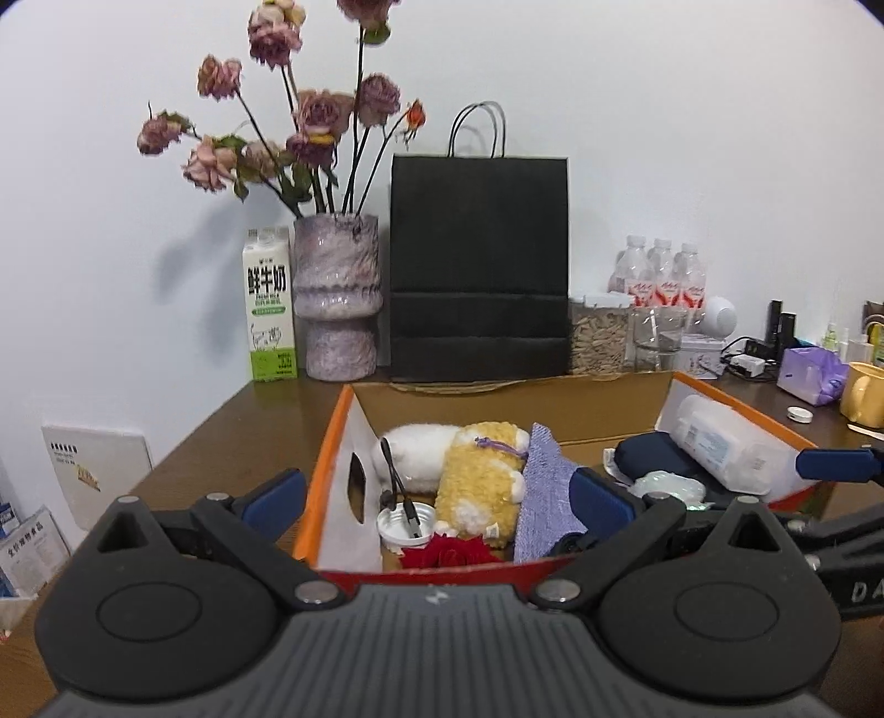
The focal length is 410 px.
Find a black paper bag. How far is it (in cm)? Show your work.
Position in the image: (478, 265)
Edges: (390, 268), (568, 268)
Span in the image = 568 - 390 = 178 px
Actual span ≈ 24.7 cm
Depth = focal length · actual span / span in the image = 410 · 24.7 / 178 = 56.9 cm
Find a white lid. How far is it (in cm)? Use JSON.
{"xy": [401, 522], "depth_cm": 24.9}
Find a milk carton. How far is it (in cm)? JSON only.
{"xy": [269, 310], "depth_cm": 56.9}
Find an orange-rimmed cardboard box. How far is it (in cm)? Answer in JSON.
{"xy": [332, 442], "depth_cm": 23.6}
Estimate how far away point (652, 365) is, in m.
0.575
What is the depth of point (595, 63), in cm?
55.4
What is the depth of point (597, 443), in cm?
37.9
